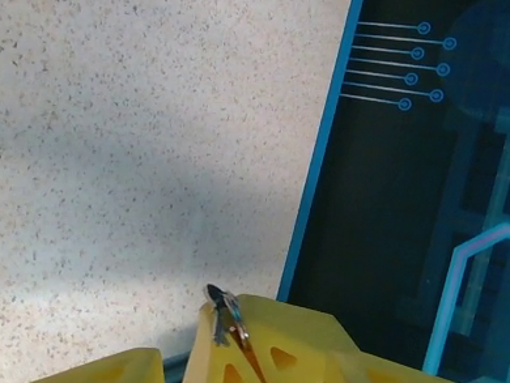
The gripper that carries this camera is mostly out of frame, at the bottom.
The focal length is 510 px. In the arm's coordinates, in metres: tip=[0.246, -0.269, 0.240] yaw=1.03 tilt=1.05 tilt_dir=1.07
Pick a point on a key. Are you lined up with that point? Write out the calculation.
Key: at (226, 314)
Going straight down, the gripper lands: left of the picture
Error right in the picture ≈ 0.021 m
Error up in the picture ≈ -0.008 m
Picture right, in the arm's axes = (cos(yaw), sin(yaw)) = (cos(1.03), sin(1.03)) = (0.515, 0.857)
Picture up, in the arm's axes = (-sin(yaw), cos(yaw)) = (-0.857, 0.515)
Move = error right × picture right + error up × picture up = 0.021 × (0.515, 0.857) + (-0.008) × (-0.857, 0.515) = (0.018, 0.014) m
Goal = tip + move = (0.246, -0.269) + (0.018, 0.014) = (0.264, -0.255) m
Length of the move = √(0.018² + 0.014²) = 0.023 m
Lined up (within 0.02 m)? 0.023 ≥ 0.02, so no
